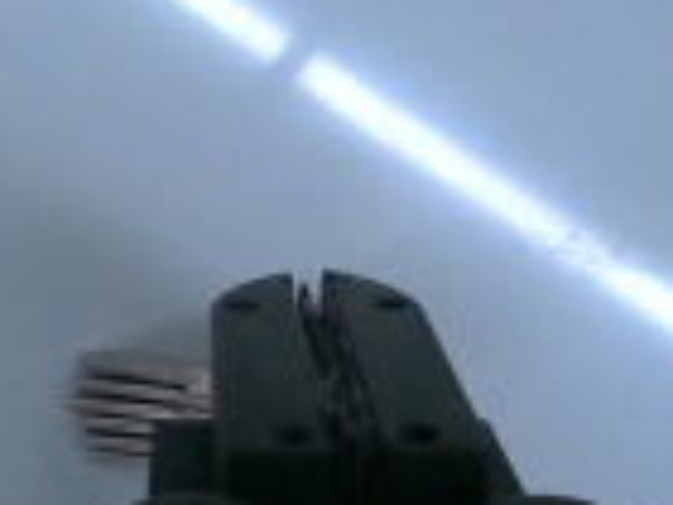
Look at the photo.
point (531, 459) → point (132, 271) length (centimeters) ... 6.5
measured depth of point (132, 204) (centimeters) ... 15.3
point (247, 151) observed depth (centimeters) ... 15.5
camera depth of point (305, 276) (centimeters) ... 15.5
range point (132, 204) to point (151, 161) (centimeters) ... 0.7
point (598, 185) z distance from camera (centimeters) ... 15.9
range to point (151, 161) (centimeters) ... 15.4
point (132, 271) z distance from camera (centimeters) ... 15.3
